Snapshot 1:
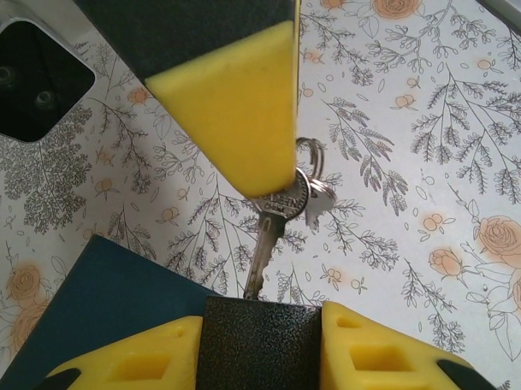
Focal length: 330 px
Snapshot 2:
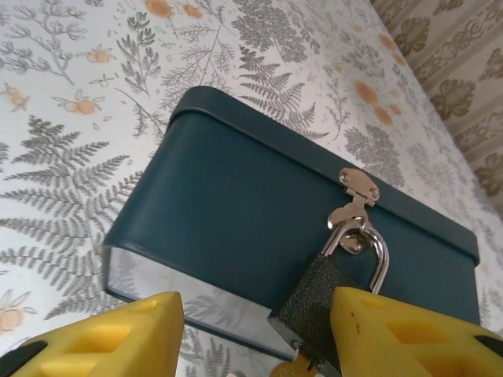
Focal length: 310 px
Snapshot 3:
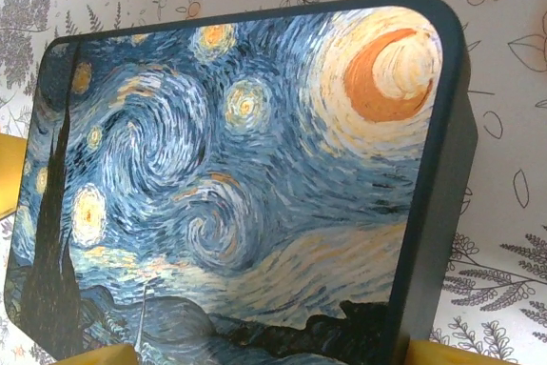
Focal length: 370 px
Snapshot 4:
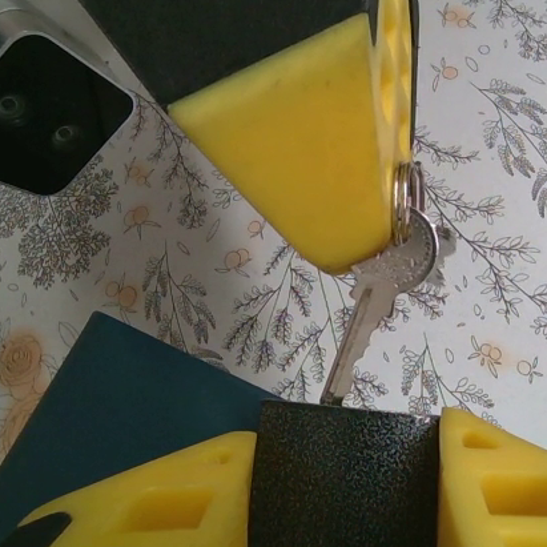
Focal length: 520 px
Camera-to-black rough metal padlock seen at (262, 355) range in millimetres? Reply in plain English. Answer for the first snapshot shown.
The camera sees the black rough metal padlock seen at (262, 355) at a depth of 80 millimeters.
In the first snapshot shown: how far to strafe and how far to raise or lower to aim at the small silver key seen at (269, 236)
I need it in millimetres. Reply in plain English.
For a straight-on approach to the small silver key seen at (269, 236), shift the end effector 3 millimeters to the right and 23 millimeters up.
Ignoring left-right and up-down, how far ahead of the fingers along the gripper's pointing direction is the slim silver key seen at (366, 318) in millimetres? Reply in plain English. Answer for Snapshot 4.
The gripper's remaining advance to be level with the slim silver key seen at (366, 318) is 14 millimeters.
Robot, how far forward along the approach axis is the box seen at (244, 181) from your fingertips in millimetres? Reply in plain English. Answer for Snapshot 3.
Measured along the approach axis, the fingertips are short of the box seen at (244, 181) by 23 millimeters.
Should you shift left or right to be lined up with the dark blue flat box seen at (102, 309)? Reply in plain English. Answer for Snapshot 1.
The dark blue flat box seen at (102, 309) lies to the gripper's left.
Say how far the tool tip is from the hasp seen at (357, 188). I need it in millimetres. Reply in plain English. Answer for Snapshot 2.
The straight-line distance between the gripper tips and the hasp seen at (357, 188) is 72 millimeters.
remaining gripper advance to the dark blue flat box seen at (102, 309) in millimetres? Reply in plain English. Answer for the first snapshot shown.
Along where the gripper points, the separation between its tips and the dark blue flat box seen at (102, 309) is 13 millimeters.
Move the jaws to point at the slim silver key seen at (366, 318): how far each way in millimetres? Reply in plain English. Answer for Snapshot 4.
For the TCP to aim directly at the slim silver key seen at (366, 318), the required in-plane correction is 5 millimeters to the right and 19 millimeters up.
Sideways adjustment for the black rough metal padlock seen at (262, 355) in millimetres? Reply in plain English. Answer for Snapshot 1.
Measured left/right from the fingertips, the black rough metal padlock seen at (262, 355) sits 1 millimeter to the right.
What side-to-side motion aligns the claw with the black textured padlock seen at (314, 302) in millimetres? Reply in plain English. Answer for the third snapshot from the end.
Taken left-right from the claw, the black textured padlock seen at (314, 302) is located 18 millimeters to the right.
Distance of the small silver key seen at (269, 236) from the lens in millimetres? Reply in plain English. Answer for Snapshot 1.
The camera depth at the small silver key seen at (269, 236) is 94 millimeters.
